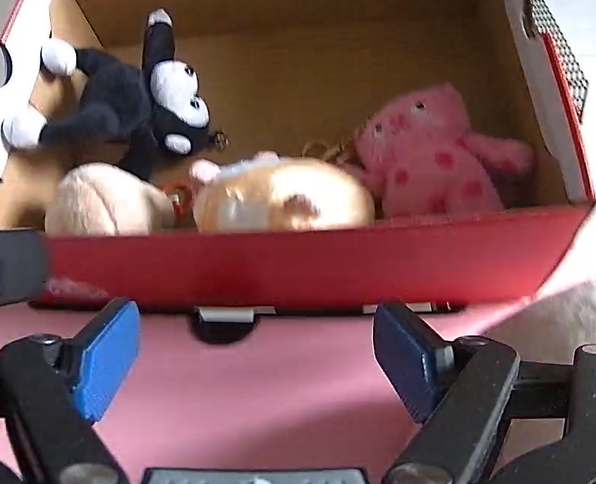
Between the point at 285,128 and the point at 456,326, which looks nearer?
the point at 456,326

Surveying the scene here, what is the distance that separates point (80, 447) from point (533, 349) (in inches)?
6.99

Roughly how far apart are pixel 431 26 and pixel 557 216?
0.249 m

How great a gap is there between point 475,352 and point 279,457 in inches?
8.34

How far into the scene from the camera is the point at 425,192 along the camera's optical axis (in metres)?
0.307

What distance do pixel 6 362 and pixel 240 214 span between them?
0.197 m

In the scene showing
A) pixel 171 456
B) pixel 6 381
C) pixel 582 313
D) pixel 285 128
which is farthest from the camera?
pixel 285 128

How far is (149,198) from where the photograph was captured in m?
0.322

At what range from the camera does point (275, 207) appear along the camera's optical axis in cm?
27.2

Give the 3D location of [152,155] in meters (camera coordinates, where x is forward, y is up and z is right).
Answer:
(0.355, 0.055, -0.093)

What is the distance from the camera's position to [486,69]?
15.20 inches

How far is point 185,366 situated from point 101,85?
183mm

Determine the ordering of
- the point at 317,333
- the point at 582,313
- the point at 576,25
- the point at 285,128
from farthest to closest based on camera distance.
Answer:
the point at 576,25 → the point at 285,128 → the point at 317,333 → the point at 582,313

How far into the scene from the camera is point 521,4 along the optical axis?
278 millimetres

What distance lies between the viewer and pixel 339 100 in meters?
0.394

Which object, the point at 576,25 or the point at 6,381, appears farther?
the point at 576,25

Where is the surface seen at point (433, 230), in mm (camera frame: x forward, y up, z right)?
(227, 4, 55)

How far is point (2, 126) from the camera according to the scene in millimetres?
310

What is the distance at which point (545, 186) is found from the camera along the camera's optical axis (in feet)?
0.900

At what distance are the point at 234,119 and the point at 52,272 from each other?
17.4 centimetres

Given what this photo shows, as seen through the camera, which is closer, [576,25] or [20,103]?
[20,103]

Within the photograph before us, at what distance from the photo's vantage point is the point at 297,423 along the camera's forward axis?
0.294 m

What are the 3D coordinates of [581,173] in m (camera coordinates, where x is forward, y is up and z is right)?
(0.219, 0.026, 0.121)
